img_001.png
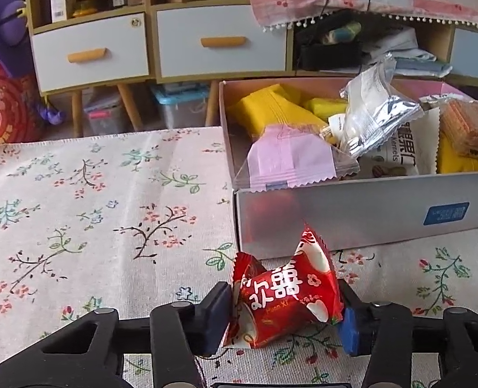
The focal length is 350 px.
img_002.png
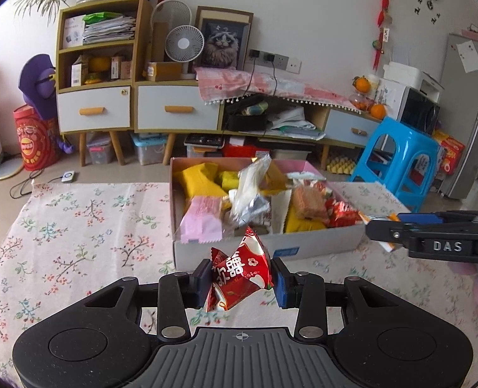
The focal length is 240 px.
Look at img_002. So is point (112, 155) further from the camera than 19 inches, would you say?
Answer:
Yes.
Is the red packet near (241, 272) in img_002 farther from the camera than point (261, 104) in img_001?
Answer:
No.
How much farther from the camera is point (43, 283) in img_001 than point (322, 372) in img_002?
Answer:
5.7 inches.
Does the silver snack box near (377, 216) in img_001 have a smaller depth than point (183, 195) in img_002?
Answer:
Yes.
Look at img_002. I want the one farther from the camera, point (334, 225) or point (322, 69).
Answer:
Point (322, 69).
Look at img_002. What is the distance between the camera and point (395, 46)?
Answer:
44.7 inches.
